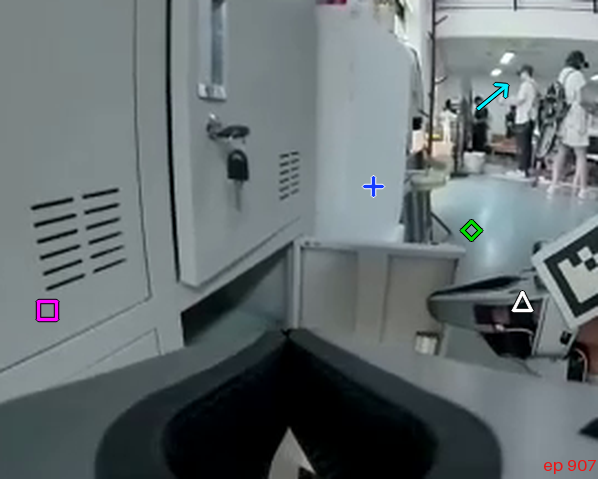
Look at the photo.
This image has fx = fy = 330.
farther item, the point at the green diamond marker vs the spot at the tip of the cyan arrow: The spot at the tip of the cyan arrow
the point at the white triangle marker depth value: 257 millimeters
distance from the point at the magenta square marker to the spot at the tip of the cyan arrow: 6055 millimeters
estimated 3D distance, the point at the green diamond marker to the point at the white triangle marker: 2545 millimeters
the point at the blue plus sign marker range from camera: 701 millimeters
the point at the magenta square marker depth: 193 millimeters
